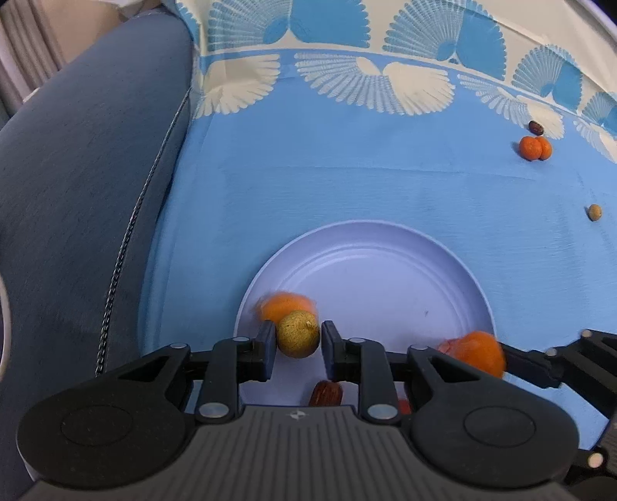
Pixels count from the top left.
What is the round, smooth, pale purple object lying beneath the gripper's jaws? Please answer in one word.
Plate
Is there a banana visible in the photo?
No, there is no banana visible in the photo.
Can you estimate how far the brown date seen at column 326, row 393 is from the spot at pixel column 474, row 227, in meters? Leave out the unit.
0.221
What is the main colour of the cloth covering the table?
Light blue
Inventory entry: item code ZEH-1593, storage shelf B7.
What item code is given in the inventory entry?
ZEH-1593
